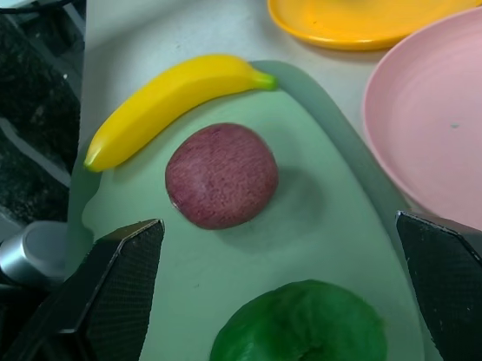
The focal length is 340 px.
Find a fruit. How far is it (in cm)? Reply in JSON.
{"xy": [300, 351], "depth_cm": 12.3}
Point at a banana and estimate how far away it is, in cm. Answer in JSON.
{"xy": [204, 78], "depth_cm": 26.8}
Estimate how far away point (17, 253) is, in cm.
36.7
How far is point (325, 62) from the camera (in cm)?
28.9
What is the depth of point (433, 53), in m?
0.244
